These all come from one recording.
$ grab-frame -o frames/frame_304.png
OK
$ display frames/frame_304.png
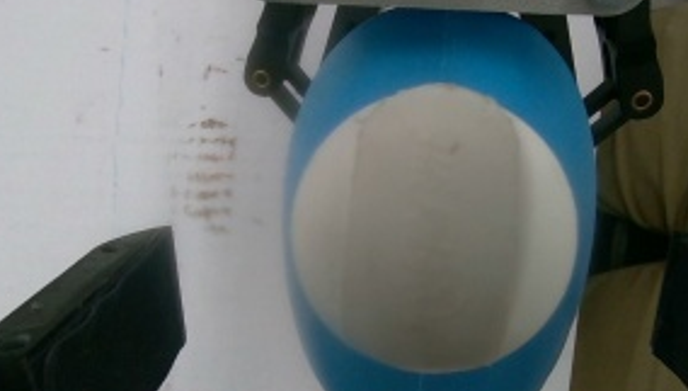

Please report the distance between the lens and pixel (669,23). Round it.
Approximately 40 centimetres.
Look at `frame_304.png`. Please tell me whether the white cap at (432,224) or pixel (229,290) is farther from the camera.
Pixel (229,290).
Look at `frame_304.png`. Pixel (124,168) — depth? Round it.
Approximately 34 centimetres.
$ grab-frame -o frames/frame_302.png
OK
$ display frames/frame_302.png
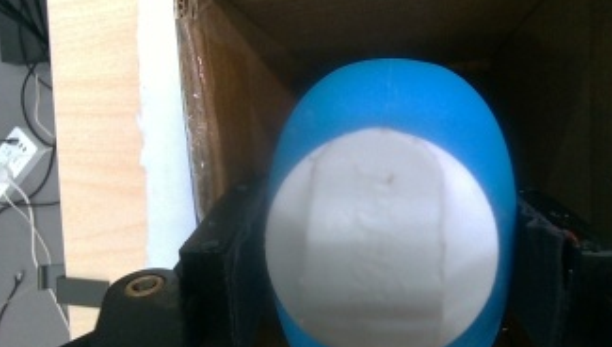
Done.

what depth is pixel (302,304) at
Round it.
Approximately 7 centimetres.
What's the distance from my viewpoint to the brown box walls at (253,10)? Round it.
Approximately 12 centimetres.
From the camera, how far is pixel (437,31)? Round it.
Approximately 15 centimetres.
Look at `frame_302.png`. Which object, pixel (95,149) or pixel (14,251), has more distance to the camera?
Pixel (14,251).
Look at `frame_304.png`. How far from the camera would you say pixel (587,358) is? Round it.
Approximately 42 centimetres.
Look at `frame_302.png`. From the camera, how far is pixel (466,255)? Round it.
Approximately 6 centimetres.
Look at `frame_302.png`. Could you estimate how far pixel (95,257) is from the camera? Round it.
Approximately 32 centimetres.
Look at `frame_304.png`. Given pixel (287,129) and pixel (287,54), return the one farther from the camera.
Pixel (287,129).
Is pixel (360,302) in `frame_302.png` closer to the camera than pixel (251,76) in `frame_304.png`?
Yes.
